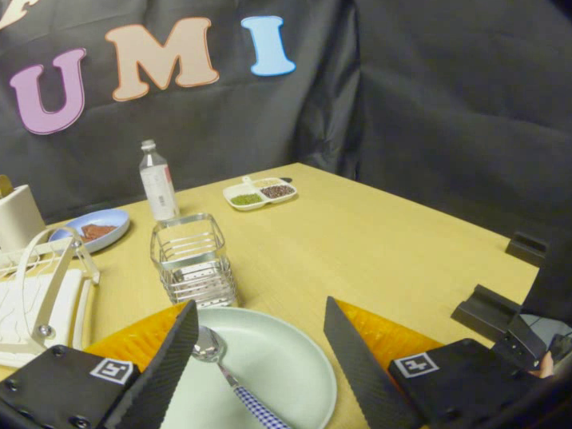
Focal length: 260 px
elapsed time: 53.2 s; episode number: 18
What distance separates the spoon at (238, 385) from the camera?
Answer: 18.1 cm
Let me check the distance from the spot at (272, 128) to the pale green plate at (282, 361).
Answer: 86.4 cm
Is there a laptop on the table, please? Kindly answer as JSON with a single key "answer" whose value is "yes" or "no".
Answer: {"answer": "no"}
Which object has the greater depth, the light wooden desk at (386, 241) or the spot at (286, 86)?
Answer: The spot at (286, 86)
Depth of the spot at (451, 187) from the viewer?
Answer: 82.1 cm
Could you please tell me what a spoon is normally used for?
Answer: A spoon is normally used for eating, stirring or serving food.
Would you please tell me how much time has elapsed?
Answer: The elapsed time is 53.2 seconds.
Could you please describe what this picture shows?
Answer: A gripper with two jaws reaches over a light wooden table holding plates, a spoon, a metal wire basket, a bottle and other kitchen items, with a dark cloth and colourful letters behind.
